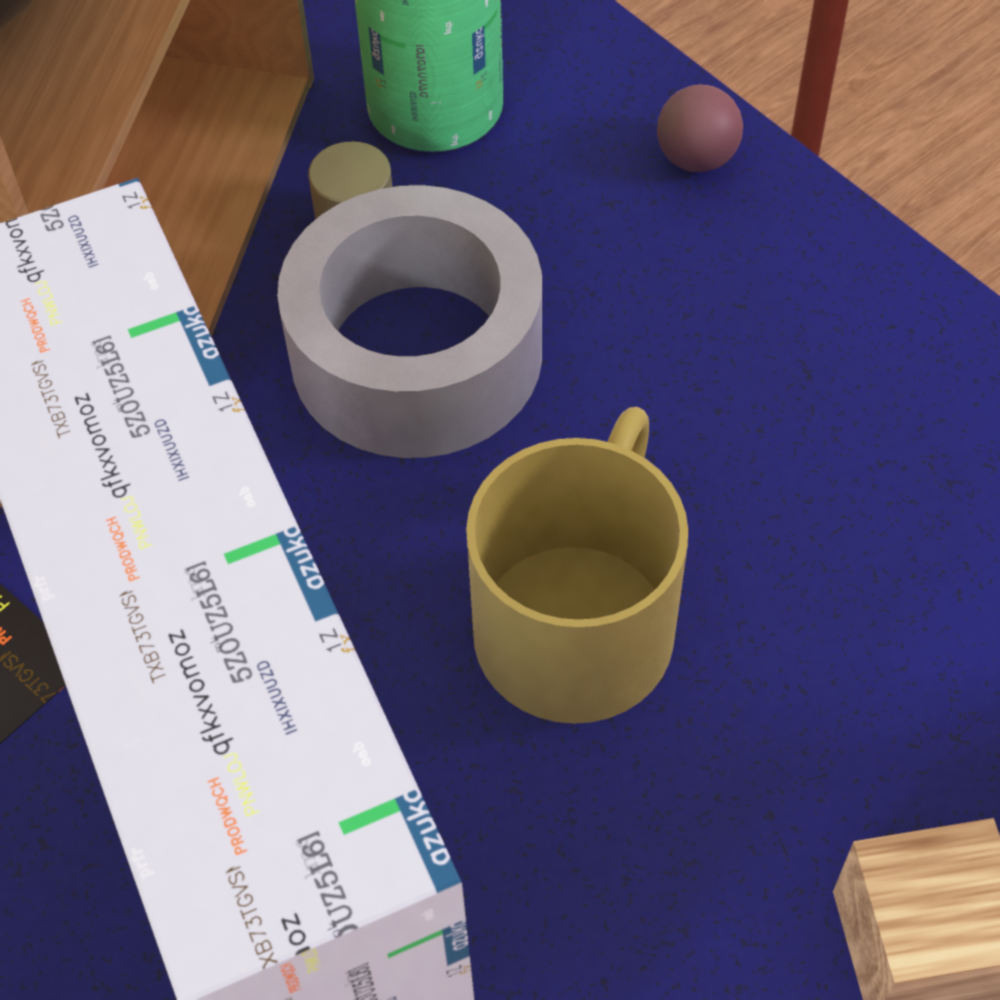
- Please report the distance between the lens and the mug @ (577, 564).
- approx. 0.706m
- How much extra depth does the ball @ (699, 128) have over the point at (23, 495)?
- approx. 0.400m
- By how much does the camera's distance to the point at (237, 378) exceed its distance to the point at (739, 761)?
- approx. 0.102m
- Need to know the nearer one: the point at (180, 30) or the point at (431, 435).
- the point at (431, 435)
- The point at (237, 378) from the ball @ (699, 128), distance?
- approx. 0.238m
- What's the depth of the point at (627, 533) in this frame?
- approx. 0.688m
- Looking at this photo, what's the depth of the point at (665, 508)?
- approx. 0.646m
